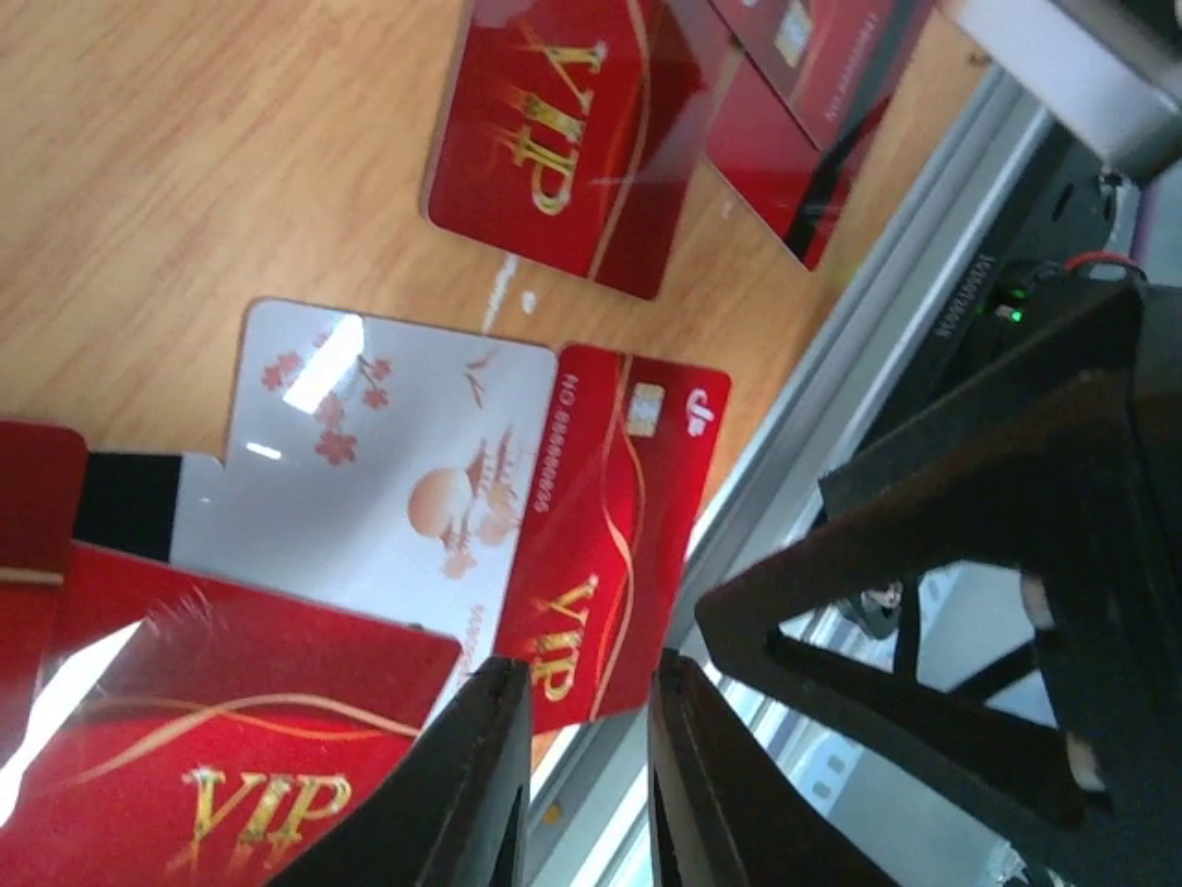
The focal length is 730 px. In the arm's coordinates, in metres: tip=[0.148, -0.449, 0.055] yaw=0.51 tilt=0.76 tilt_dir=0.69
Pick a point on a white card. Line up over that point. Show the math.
White card: pixel (372, 490)
Going straight down, the gripper lands at: (422, 572)
Error right in the image ≈ -0.008 m
Error up in the image ≈ 0.018 m
Image right, in the arm's axes = (cos(yaw), sin(yaw)) = (cos(0.51), sin(0.51)) = (0.873, 0.488)
Image up, in the arm's axes = (-sin(yaw), cos(yaw)) = (-0.488, 0.873)
Move = error right × image right + error up × image up = -0.008 × (0.873, 0.488) + 0.018 × (-0.488, 0.873) = (-0.016, 0.012) m
New position = tip + move = (0.148, -0.449) + (-0.016, 0.012) = (0.132, -0.437) m
Distance to move = √((-0.016)² + 0.012²) = 0.02000 m
Lined up before moving (within 0.02 m)? 0.02000 ≥ 0.02, so no
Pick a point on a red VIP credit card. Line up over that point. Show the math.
Red VIP credit card: pixel (580, 102)
Going straight down, the gripper lands at: (422, 572)
Error right in the image ≈ 0.034 m
Error up in the image ≈ 0.077 m
Image right, in the arm's axes = (cos(yaw), sin(yaw)) = (cos(0.51), sin(0.51)) = (0.873, 0.488)
Image up, in the arm's axes = (-sin(yaw), cos(yaw)) = (-0.488, 0.873)
Move = error right × image right + error up × image up = 0.034 × (0.873, 0.488) + 0.077 × (-0.488, 0.873) = (-0.008, 0.084) m
New position = tip + move = (0.148, -0.449) + (-0.008, 0.084) = (0.140, -0.365) m
Distance to move = √((-0.008)² + 0.084²) = 0.084 m
Lined up before moving (within 0.02 m)? 0.084 ≥ 0.02, so no
